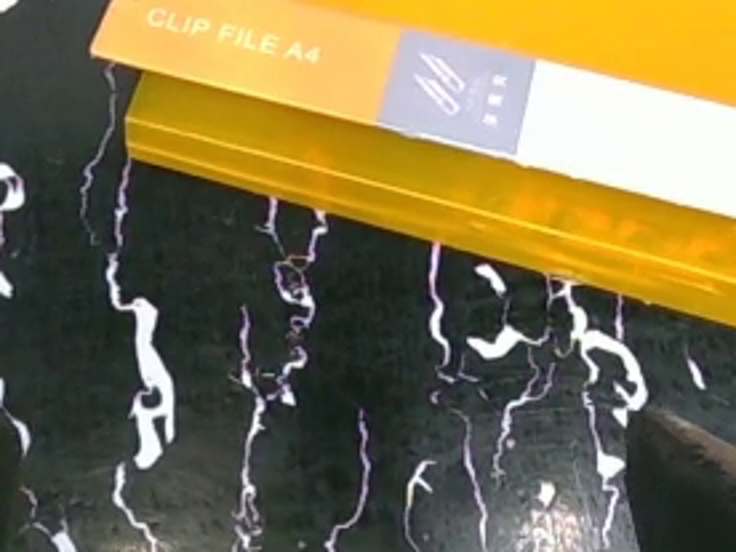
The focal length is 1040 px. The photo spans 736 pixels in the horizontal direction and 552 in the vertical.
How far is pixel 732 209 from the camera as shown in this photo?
29.7cm

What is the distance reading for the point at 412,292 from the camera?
0.326m

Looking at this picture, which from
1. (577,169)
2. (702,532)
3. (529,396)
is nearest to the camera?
(702,532)

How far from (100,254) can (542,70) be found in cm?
14.7

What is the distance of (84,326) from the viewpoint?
32.3 cm

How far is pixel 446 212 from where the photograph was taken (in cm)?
31.5

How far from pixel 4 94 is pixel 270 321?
0.378 feet

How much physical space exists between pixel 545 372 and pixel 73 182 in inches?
6.32

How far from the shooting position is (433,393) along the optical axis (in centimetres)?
32.0

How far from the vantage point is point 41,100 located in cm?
33.6

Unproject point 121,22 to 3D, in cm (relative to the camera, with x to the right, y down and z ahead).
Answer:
(-7.3, -7.5, 30.7)

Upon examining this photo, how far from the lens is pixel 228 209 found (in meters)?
0.330

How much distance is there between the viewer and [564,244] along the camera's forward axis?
31.3 cm

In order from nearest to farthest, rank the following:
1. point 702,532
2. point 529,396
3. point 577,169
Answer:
point 702,532 < point 577,169 < point 529,396

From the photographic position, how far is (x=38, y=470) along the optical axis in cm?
31.5

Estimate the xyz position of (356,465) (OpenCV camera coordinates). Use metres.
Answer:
(-0.004, 0.058, 0.316)

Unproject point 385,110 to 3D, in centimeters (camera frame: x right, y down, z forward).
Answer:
(0.5, -4.7, 30.2)

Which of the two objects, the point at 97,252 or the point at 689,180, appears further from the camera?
the point at 97,252

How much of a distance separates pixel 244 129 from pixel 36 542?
0.461 ft

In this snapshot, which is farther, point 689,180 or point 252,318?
point 252,318

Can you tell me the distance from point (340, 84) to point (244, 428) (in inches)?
4.23

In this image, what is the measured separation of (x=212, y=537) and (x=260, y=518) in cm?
1.6

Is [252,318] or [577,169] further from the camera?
[252,318]
